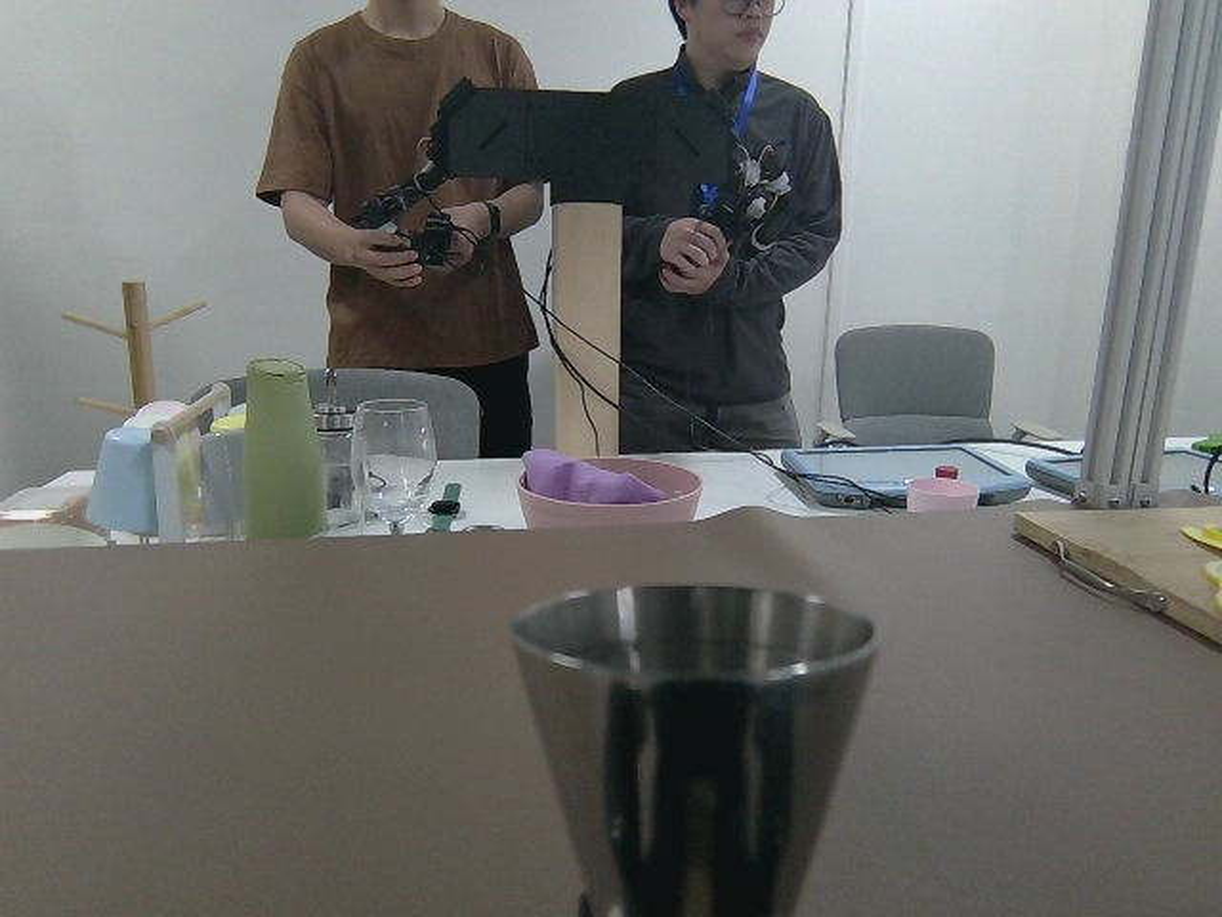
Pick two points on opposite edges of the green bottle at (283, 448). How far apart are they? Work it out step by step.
Real size ≈ 6.0 cm
Endpoints: (244, 450), (318, 447)
Size in pixels = √((318 − 244)² + (450 − 447)²) = 74 px
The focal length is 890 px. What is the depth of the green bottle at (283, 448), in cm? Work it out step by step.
Distance from the camera = focal length × real size / size in pixels = 890 × 6.0 / 74 = 72.2 cm
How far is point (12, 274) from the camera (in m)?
2.30
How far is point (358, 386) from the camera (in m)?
1.43
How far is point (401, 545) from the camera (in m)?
0.70
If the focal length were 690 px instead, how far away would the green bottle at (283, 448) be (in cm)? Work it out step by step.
Distance from the camera = focal length × real size / size in pixels = 690 × 6.0 / 74 = 55.9 cm
